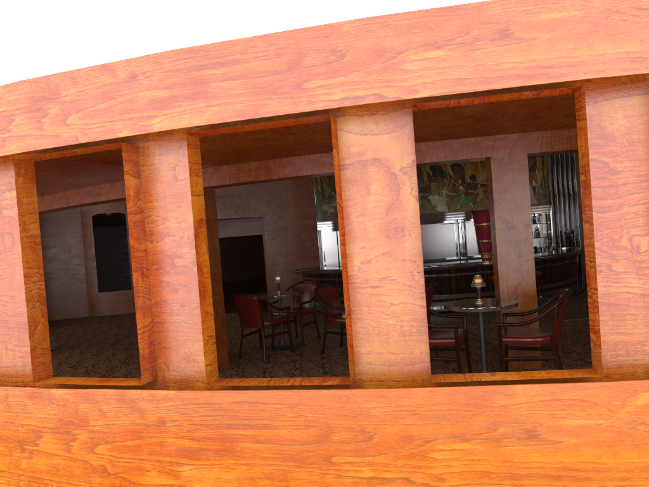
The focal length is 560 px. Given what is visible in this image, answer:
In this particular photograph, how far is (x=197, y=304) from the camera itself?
11.1 ft

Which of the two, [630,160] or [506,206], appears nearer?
[630,160]

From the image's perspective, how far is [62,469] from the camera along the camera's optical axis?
347 cm

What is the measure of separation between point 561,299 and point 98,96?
3.72 meters

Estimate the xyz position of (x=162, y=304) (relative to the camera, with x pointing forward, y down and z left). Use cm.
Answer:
(344, 33, 99)

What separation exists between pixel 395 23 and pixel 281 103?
70 cm

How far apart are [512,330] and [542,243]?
11.0 m

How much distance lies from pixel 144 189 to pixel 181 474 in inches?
66.6

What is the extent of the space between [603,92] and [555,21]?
0.48 metres

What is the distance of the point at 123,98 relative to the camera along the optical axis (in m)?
3.21

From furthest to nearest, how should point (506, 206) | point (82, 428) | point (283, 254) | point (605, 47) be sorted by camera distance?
1. point (283, 254)
2. point (506, 206)
3. point (82, 428)
4. point (605, 47)

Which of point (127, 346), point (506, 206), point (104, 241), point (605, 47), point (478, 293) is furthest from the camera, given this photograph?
point (104, 241)

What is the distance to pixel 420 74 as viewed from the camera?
9.23 ft

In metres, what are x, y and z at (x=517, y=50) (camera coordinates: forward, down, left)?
(2.74, -0.98, -0.94)

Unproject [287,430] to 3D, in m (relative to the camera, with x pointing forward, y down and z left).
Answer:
(3.03, 0.97, 0.20)

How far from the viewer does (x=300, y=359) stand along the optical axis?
657 cm

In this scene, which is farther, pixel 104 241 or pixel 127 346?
pixel 104 241

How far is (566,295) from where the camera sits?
4598 millimetres

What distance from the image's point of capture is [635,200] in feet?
9.51

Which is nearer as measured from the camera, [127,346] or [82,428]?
[82,428]

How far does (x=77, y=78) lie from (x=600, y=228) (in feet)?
10.0

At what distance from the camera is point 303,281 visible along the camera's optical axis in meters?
7.99

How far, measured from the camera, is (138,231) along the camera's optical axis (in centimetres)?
339
